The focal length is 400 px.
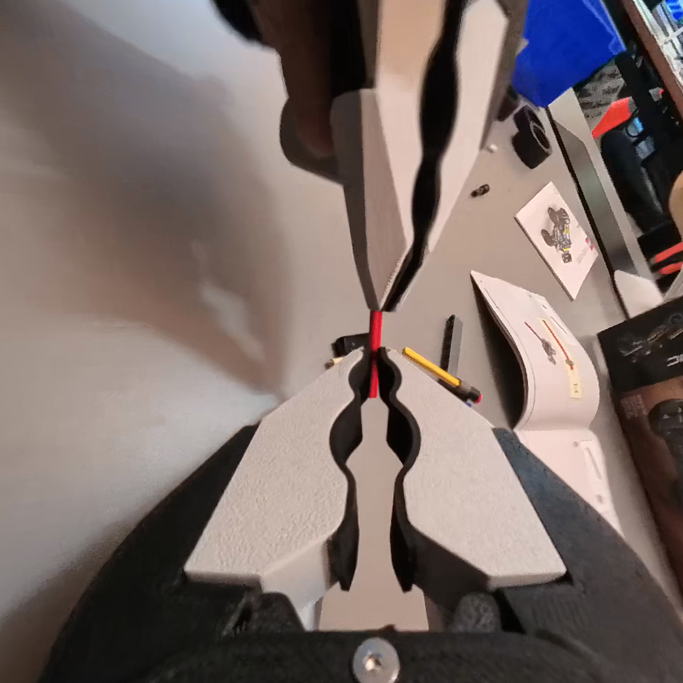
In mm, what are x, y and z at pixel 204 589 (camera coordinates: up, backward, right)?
(-39, -60, -21)

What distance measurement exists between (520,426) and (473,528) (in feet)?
0.70

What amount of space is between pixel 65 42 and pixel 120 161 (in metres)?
0.06

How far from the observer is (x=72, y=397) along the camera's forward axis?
0.14 meters

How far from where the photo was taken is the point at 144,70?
0.22 meters

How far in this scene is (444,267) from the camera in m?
0.29

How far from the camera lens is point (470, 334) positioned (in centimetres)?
27.7

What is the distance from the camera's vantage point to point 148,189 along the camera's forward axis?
0.19 m

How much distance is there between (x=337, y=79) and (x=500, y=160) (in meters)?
0.37

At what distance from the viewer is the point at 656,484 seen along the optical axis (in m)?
0.31

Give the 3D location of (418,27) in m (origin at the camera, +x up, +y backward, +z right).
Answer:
(0.083, -0.116, 0.022)

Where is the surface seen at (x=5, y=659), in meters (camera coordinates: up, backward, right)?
(-0.085, -0.105, -0.089)

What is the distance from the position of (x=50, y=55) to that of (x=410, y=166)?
0.557ft

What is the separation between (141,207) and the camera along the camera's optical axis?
18.6 cm

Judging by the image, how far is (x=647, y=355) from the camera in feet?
1.11

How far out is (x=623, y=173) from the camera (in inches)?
80.87

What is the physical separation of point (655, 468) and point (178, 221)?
40.3 centimetres
